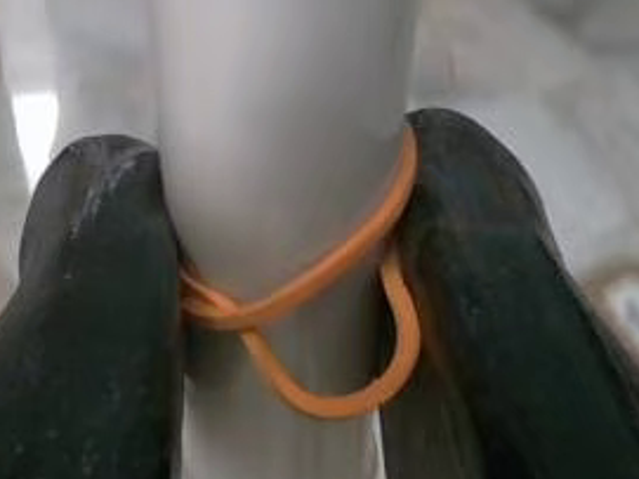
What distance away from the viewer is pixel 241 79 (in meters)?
0.070

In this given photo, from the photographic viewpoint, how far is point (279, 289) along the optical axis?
0.075m

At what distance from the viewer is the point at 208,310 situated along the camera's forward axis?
0.248ft

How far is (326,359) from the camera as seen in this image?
8.3 cm

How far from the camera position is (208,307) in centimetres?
7.6

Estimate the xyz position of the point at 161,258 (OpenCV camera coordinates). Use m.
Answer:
(-0.012, 0.001, 0.071)

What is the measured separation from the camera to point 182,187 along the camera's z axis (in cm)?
7.4

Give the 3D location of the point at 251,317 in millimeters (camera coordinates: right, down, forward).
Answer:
(-5, 6, 75)

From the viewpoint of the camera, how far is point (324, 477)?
0.109 meters

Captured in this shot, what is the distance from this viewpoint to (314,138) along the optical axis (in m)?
0.073

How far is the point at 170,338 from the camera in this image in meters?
0.066
